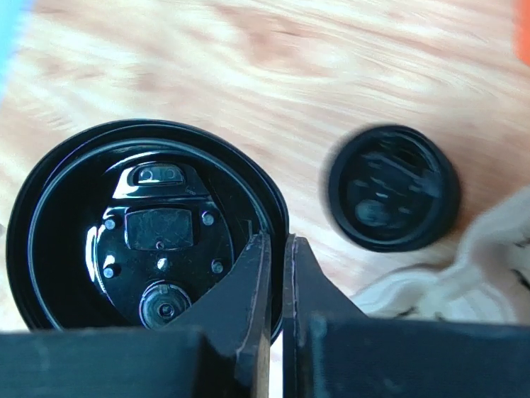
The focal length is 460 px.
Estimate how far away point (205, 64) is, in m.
0.513
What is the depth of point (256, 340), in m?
0.072
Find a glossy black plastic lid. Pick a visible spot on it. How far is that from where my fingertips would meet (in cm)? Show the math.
Where the fingertips would meet: pixel (274, 244), depth ≈ 14.9 cm
Glossy black plastic lid: pixel (148, 225), depth ≈ 15.5 cm
Ahead = object depth - fingertip depth = 15.5 - 14.9 = 0.6 cm
Right of the fingertips ≈ -4.3 cm
Down from the fingertips ≈ -0.6 cm
Total distance = √(ahead² + right² + down²) = √(0.6² + (-4.3)² + (-0.6)²) = 4.4 cm
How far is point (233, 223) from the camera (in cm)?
15.2
